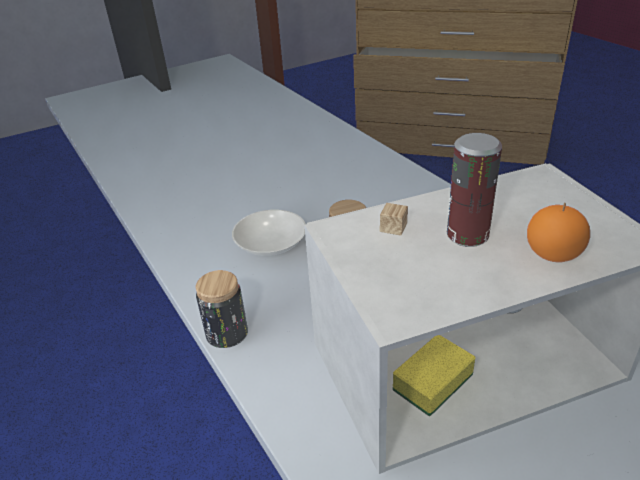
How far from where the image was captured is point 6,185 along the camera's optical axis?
2.65 m

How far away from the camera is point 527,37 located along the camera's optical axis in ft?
7.48

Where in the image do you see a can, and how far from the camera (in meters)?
[473,188], 0.664 meters

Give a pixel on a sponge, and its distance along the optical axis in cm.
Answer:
(433,374), 78.8 cm

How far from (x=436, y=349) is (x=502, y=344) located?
0.12m

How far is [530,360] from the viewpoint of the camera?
0.85 m

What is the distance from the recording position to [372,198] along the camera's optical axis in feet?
4.11

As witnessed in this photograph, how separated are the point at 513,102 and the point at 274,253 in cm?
167.6

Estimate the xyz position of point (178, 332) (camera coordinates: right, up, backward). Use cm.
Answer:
(-44.5, -29.1, -180.6)

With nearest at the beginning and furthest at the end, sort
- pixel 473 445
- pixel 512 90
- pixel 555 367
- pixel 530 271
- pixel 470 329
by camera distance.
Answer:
pixel 530 271, pixel 473 445, pixel 555 367, pixel 470 329, pixel 512 90

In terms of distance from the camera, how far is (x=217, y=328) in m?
0.88

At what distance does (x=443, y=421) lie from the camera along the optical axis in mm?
771

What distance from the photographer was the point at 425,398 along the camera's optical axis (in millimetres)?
764

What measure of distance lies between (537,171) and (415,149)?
71.07 inches

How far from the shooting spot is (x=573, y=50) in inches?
144.71

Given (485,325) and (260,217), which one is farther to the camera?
(260,217)

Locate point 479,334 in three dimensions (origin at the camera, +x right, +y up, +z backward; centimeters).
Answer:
(24.9, -14.7, -89.6)

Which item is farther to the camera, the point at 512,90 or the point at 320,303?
the point at 512,90

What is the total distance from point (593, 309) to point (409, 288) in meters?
0.35
